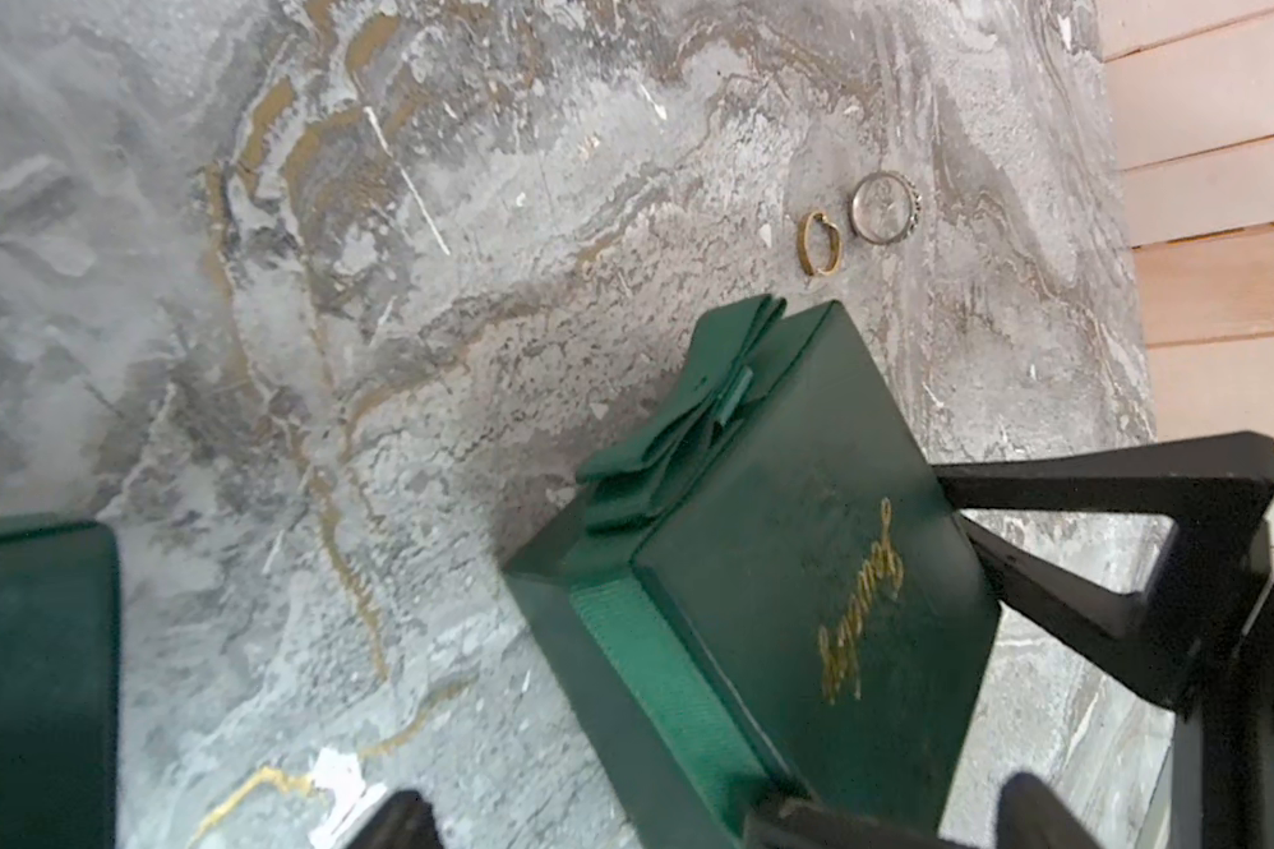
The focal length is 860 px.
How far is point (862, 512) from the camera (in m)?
0.178
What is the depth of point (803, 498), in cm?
16.4
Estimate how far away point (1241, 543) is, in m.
0.175
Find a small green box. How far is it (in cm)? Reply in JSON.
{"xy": [752, 593], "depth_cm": 14.7}
